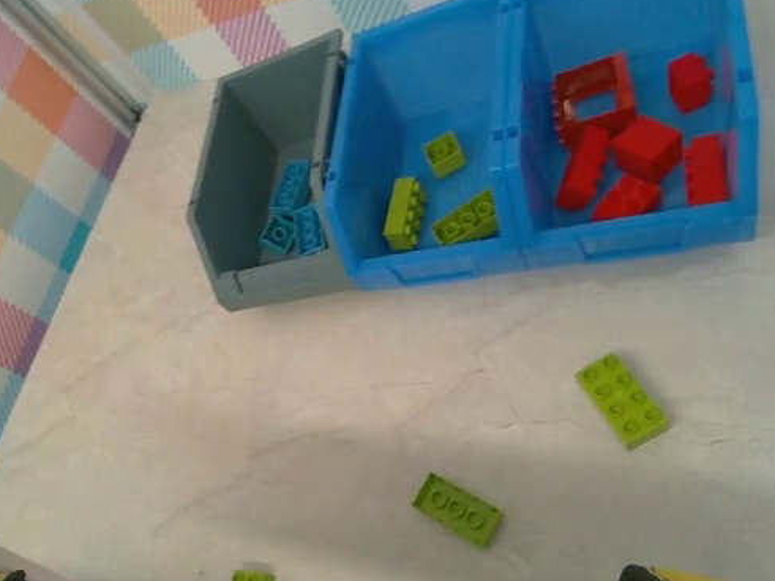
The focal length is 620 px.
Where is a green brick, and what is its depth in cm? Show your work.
Pixel: (636, 419)
Endpoints: (596, 362), (650, 437)
Span in the image = √((650 - 596)² + (437 - 362)²) = 92 px
Actual span ≈ 6.5 cm
Distance = focal length · actual span / span in the image = 620 · 6.5 / 92 = 43.8 cm
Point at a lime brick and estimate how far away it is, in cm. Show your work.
Pixel: (442, 153)
Endpoints: (437, 137), (454, 171)
Span in the image = √((454 - 437)² + (171 - 137)²) = 38 px
Actual span ≈ 3.8 cm
Distance = focal length · actual span / span in the image = 620 · 3.8 / 38 = 62.0 cm
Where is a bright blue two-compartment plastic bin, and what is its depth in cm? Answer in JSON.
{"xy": [467, 67], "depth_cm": 58.7}
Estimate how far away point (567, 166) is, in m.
0.518
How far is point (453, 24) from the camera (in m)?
0.551
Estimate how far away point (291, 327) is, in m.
0.637
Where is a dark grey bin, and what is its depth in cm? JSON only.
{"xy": [275, 108], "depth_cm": 69.6}
